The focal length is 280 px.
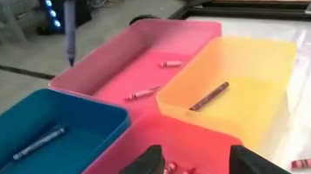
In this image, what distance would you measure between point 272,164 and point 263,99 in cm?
35.8

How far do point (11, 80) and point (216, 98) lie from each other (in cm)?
238.2

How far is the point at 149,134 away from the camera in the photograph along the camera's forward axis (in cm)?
33.7

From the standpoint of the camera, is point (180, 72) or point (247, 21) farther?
point (247, 21)

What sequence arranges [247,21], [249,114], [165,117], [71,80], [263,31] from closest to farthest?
1. [165,117]
2. [249,114]
3. [71,80]
4. [263,31]
5. [247,21]

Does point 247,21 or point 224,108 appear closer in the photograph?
point 224,108

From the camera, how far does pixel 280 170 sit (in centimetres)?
7.8

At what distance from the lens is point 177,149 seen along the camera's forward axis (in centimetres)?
32.8

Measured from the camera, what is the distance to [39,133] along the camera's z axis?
0.460 m

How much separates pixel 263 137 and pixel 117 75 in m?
0.313

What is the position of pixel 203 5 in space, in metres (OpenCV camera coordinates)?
(0.130, -0.217, 0.773)

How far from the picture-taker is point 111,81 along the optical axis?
0.555m

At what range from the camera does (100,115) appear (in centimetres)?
38.9

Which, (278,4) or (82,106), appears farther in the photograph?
(278,4)

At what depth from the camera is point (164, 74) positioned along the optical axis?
0.541m

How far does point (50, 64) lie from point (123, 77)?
2.197 metres

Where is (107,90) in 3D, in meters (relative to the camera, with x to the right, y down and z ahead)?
(-0.089, 0.008, 0.537)

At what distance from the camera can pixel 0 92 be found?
2294 millimetres

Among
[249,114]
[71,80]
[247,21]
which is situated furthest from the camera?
[247,21]

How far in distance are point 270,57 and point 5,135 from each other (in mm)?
406

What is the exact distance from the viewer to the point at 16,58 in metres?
2.855

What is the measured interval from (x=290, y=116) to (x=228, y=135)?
15.9cm

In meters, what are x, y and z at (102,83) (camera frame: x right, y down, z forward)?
(-0.098, -0.006, 0.543)
